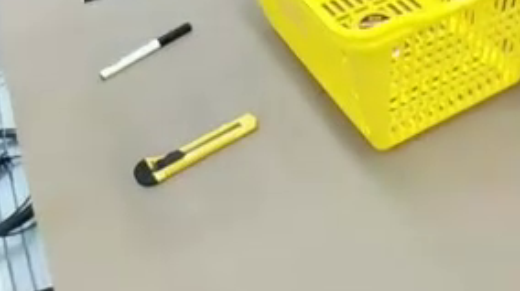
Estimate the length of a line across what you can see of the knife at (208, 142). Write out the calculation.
Physical size ≈ 14.8 cm
Opposite edges: (136, 179), (257, 118)
Apparent size = √((257 - 136)² + (179 - 118)²) = 136 px
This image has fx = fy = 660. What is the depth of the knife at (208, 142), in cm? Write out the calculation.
Depth = focal length × physical size / apparent size = 660 × 14.8 / 136 = 71.8 cm
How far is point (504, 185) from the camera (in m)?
0.632
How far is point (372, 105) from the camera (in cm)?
60.7
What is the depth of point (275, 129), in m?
0.727
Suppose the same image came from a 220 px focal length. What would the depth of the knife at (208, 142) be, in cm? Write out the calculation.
Depth = focal length × physical size / apparent size = 220 × 14.8 / 136 = 23.9 cm
